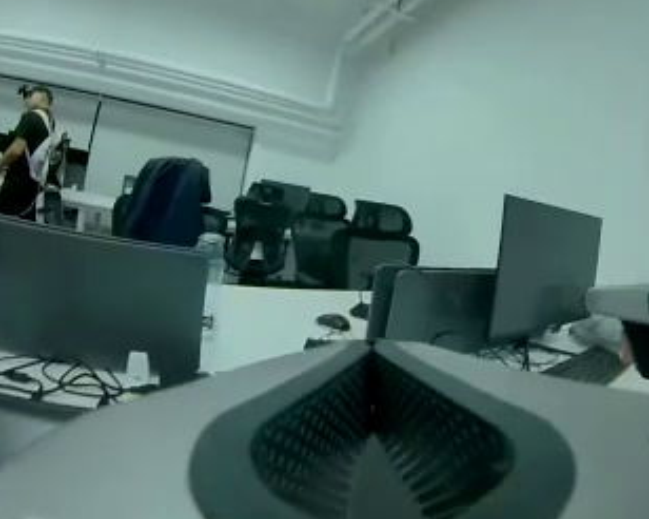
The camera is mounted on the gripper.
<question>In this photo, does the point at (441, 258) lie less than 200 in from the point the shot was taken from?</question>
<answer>Yes.</answer>
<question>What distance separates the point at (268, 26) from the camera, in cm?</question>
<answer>About 274.2 cm.</answer>
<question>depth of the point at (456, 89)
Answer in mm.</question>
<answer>About 1874 mm.</answer>
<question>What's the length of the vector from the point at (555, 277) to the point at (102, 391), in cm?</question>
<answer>About 106.7 cm.</answer>
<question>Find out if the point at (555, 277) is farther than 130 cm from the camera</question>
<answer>No.</answer>
